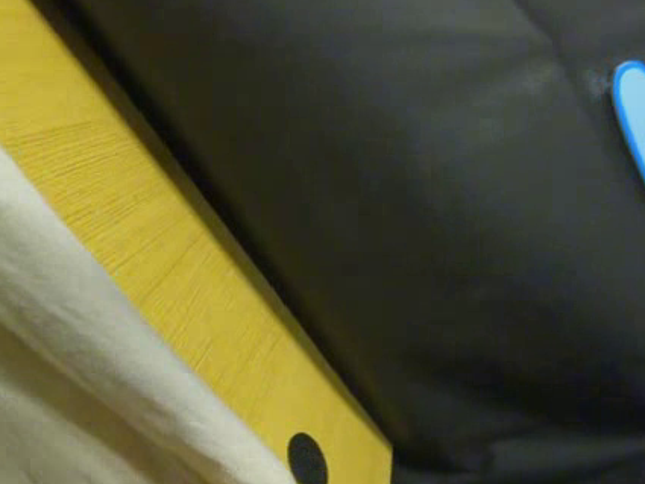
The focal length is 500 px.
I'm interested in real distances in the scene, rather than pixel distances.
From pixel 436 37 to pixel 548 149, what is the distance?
0.388 feet

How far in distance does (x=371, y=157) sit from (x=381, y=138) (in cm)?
1.7

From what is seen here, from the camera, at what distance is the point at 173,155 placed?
0.376 meters

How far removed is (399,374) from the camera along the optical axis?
1.403 ft

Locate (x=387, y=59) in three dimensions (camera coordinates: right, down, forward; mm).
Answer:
(44, -138, 302)

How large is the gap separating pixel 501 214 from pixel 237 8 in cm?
24.9

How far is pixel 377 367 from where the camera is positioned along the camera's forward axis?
1.400ft

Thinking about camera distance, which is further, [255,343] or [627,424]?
[627,424]

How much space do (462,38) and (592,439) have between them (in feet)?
1.698

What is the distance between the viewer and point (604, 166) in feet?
1.058

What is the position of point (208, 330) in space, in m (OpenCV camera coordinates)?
(-0.074, 0.064, 0.305)

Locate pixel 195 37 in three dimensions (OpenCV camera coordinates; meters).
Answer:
(-0.086, -0.168, 0.311)

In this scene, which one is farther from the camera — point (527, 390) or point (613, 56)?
point (527, 390)

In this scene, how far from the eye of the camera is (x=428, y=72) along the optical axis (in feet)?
0.994

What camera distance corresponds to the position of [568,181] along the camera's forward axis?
328 mm

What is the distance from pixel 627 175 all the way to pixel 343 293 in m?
0.257

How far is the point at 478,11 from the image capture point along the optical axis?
288mm

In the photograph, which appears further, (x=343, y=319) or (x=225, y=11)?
(x=343, y=319)

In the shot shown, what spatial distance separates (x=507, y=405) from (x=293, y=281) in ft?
0.880

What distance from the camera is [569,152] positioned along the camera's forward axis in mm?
320

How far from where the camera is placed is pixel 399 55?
0.984 feet
